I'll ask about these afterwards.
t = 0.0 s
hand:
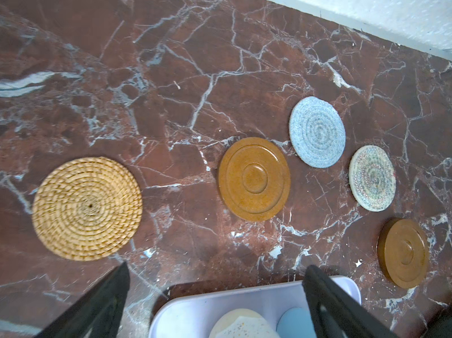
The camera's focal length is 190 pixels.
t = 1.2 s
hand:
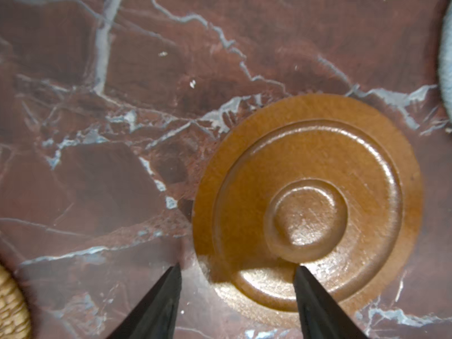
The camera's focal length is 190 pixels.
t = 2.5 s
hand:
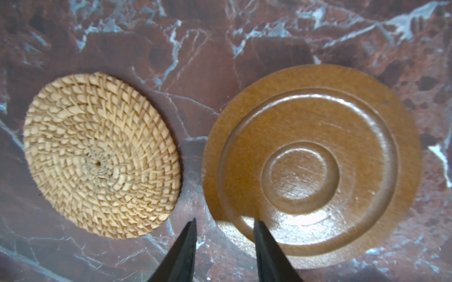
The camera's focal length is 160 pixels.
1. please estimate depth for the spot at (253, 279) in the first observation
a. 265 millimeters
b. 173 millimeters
a
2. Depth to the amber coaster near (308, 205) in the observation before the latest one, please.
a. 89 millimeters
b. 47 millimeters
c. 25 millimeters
a
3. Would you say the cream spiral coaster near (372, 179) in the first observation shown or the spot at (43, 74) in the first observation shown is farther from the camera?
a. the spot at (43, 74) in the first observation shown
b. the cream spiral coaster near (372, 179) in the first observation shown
b
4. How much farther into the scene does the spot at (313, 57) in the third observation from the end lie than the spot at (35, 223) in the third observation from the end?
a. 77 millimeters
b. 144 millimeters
b
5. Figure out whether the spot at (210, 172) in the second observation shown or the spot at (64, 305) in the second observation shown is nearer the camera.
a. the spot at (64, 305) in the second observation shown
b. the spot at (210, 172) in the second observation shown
b
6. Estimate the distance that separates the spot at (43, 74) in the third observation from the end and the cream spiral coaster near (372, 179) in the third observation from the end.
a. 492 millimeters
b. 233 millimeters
a
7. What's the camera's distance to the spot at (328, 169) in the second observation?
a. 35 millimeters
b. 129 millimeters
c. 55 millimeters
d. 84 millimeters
d
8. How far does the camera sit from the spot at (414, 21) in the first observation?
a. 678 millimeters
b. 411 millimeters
b
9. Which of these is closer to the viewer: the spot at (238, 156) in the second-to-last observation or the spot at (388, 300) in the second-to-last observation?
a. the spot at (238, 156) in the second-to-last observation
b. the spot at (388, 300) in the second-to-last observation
a
